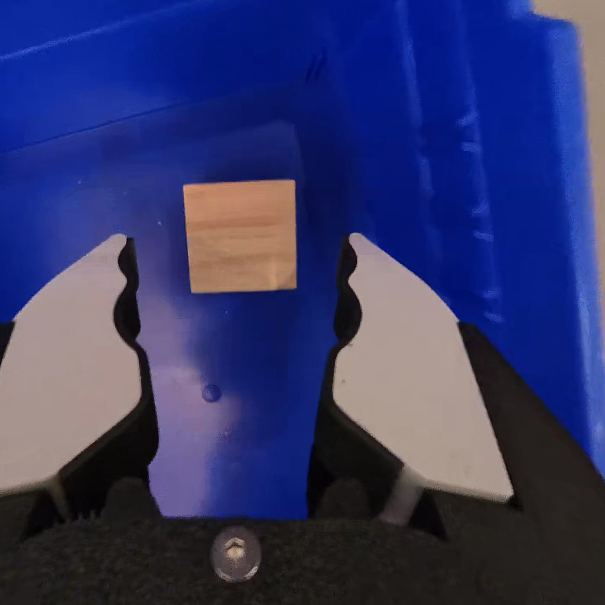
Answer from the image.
**How far away does pixel <234, 478> sit from the point where this was shot in mm? Digits only.**
219

**Please tell me whether pixel <187, 503> or pixel <572, 425> is farther from the camera.**
pixel <187, 503>

**Say which is nearer to the lens: pixel <315, 506> or pixel <188, 339>.**
pixel <188, 339>

